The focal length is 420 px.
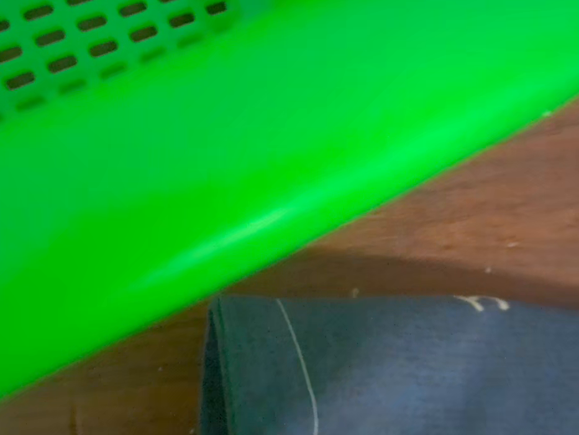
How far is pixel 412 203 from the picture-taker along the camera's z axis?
0.468ft

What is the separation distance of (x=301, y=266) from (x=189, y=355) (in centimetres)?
4.2

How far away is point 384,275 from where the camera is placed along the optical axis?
0.14 meters

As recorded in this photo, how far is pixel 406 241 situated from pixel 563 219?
0.06 metres

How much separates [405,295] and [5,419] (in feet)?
0.40

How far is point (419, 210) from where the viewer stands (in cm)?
14.3

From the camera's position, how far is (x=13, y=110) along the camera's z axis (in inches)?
4.30

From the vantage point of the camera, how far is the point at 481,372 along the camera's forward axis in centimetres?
13.1

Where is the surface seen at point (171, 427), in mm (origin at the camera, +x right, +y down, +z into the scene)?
(-35, 57, 115)

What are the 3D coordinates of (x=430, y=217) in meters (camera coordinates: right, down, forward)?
(0.046, 0.001, 0.144)

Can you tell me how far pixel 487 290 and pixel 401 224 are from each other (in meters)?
0.04

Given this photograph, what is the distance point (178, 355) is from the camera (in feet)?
0.39

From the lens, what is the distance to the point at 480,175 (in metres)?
0.15

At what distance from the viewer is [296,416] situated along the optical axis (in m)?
0.12

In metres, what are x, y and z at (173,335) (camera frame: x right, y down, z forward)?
(-0.034, 0.033, 0.118)

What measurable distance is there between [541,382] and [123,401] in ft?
0.42

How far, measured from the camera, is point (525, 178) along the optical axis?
6.13 inches

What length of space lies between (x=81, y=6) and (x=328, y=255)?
9.9 centimetres
